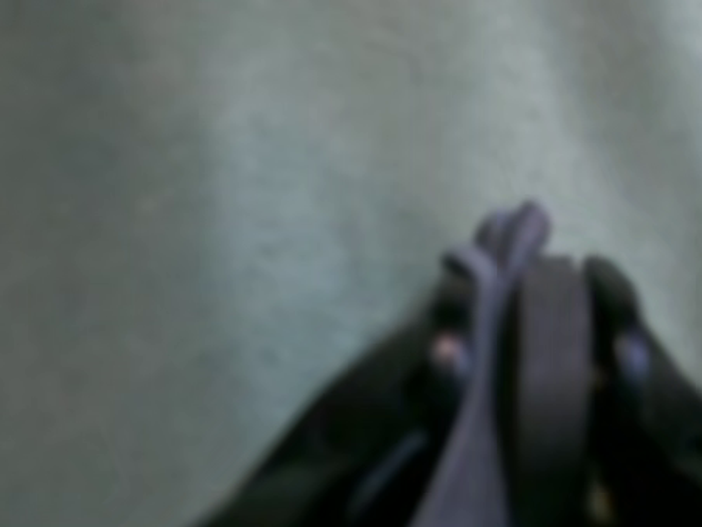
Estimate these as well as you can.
For point (668, 362) versus point (625, 125), the deeper object is point (625, 125).
Taking depth into account, point (283, 137) and point (625, 238) are 5.3 centimetres apart.
The camera is separated from point (98, 513) by 11.7 centimetres.
From where the picture was taken, point (625, 238) is about 12.4 centimetres away.
The z-distance from the camera to point (283, 137) is 13.1 centimetres.
